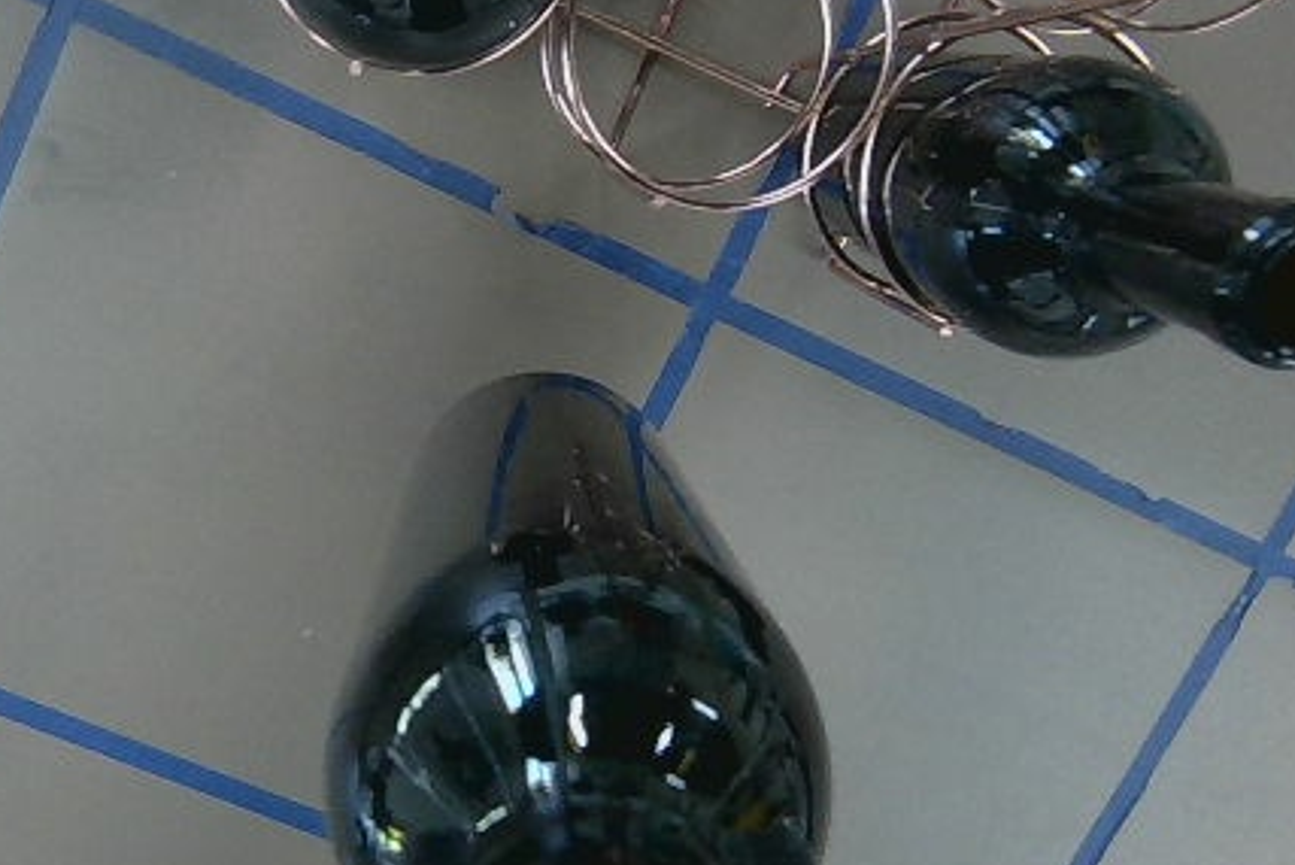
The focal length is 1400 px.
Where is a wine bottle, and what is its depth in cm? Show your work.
Position in the image: (1047, 201)
Opposite edges: (1028, 351), (1197, 114)
Size in the image = √((1197 − 1028)² + (351 − 114)²) = 291 px
Actual size ≈ 6.4 cm
Depth = focal length × actual size ÷ size in the image = 1400 × 6.4 ÷ 291 = 30.8 cm
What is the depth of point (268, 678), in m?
0.512
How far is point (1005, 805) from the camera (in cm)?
54.3
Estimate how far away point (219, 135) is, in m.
0.466
